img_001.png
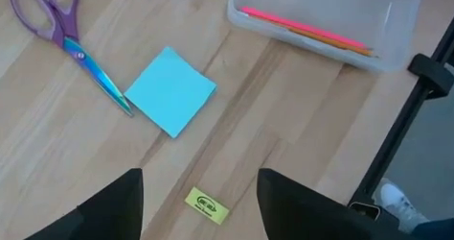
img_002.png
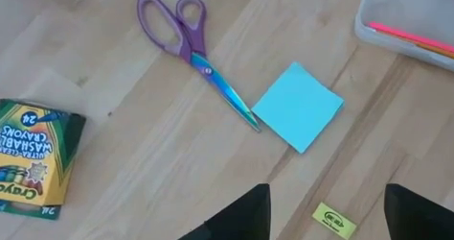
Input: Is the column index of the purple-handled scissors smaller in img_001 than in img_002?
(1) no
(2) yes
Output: 2
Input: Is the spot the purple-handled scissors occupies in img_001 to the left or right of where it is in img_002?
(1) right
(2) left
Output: 2
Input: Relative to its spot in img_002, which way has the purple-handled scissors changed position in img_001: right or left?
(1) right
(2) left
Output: 2
